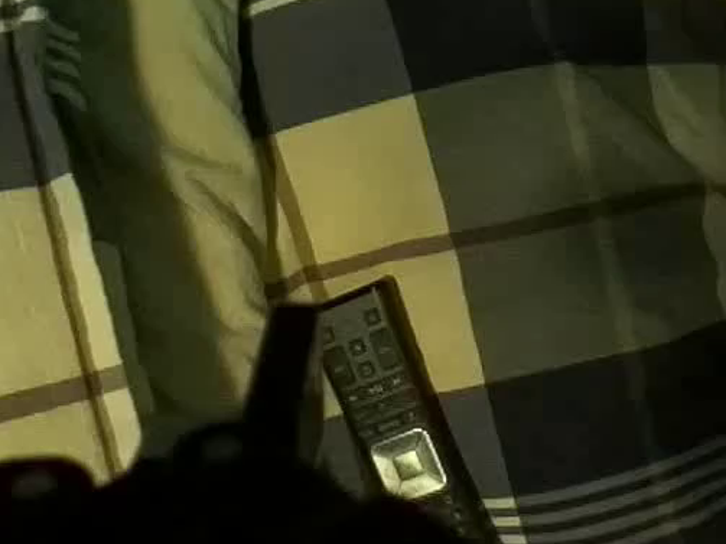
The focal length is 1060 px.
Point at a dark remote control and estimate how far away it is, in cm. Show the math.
Position in the image: (363, 342)
Opposite edges: (356, 451), (442, 416)
Span in the image = √((442 - 356)² + (451 - 416)²) = 93 px
Actual span ≈ 4.9 cm
Distance from the camera = focal length · actual span / span in the image = 1060 · 4.9 / 93 = 55.8 cm
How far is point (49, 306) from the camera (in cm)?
38.3
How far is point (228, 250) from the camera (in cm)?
49.1
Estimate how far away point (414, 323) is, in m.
0.548
